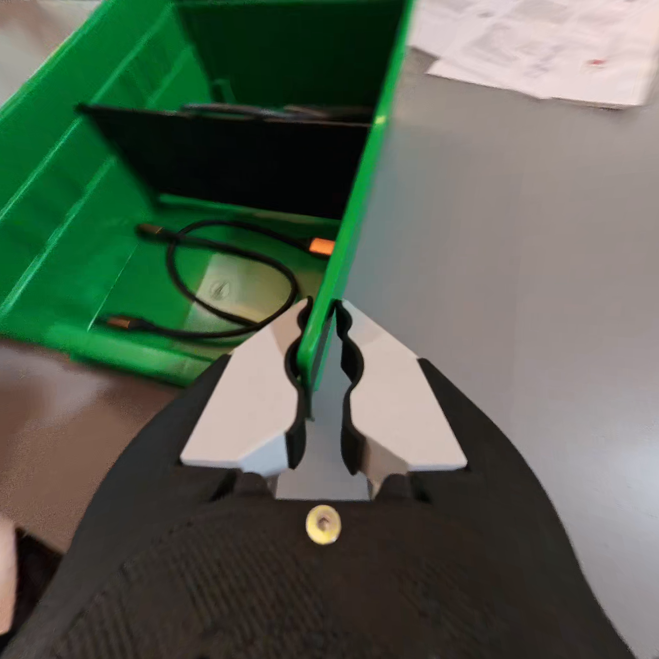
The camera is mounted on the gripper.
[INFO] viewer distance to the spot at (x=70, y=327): 164 millimetres
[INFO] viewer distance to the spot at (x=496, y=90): 266 millimetres
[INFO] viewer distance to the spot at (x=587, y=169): 224 millimetres
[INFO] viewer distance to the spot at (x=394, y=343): 102 millimetres
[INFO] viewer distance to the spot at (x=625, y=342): 177 millimetres
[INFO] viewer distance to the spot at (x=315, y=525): 52 millimetres
